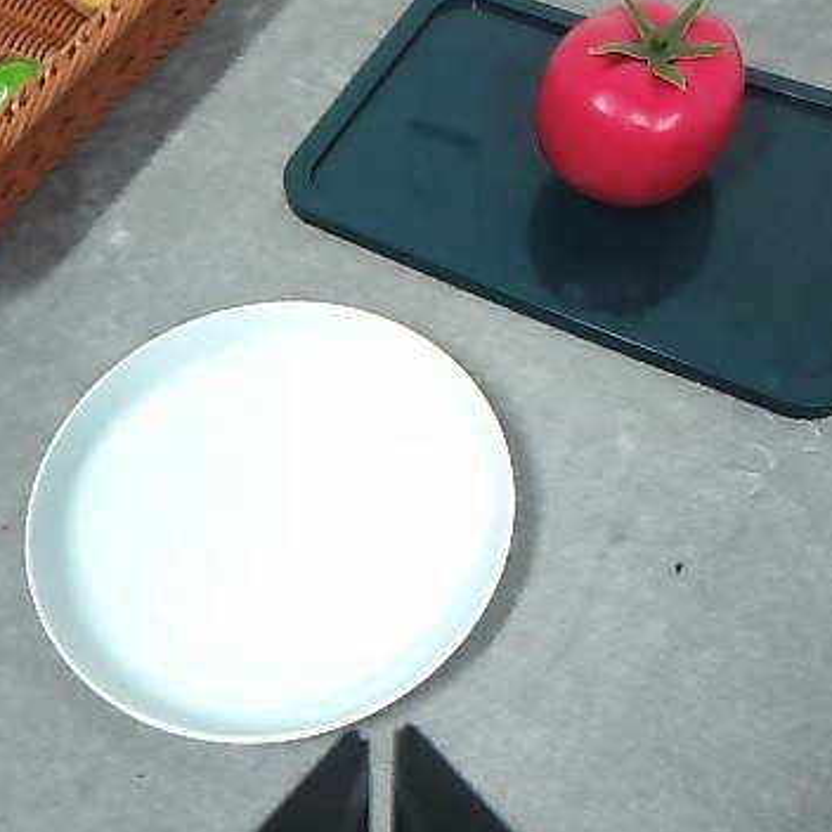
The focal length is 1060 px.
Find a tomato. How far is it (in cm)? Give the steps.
Position in the image: (641, 100)
Opposite edges: (537, 101), (743, 101)
Span in the image = 743 - 537 = 206 px
Real span: about 8.1 cm
Depth = focal length * real span / span in the image = 1060 * 8.1 / 206 = 41.7 cm
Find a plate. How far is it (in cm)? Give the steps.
Position in the image: (273, 521)
Opposite edges: (33, 602), (506, 444)
Span in the image = sqrt((506 - 33)^2 + (602 - 444)^2) = 499 px
Real span: about 18.6 cm
Depth = focal length * real span / span in the image = 1060 * 18.6 / 499 = 39.5 cm
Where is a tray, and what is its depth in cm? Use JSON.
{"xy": [807, 225], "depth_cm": 45.2}
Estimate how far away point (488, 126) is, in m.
0.498
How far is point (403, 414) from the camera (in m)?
0.427
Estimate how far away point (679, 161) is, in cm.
42.5
